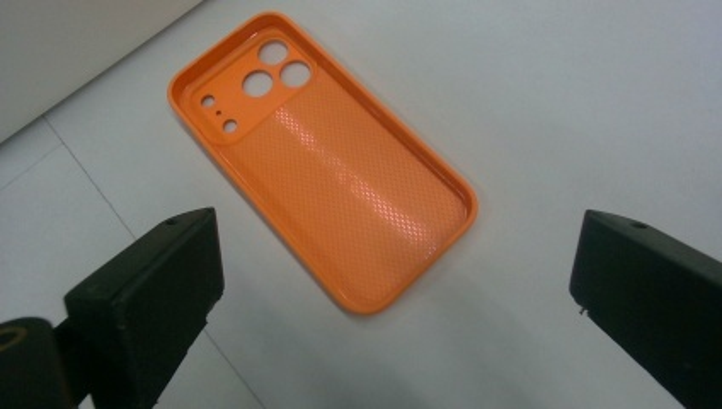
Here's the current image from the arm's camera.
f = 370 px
The surface at (108, 150) and the surface at (368, 244) differ in depth, and the closer of them is the surface at (368, 244).
With the surface at (702, 275) set to zero depth, the surface at (327, 256) sits at 10 centimetres.
The surface at (283, 220) sits 17 centimetres from the camera.
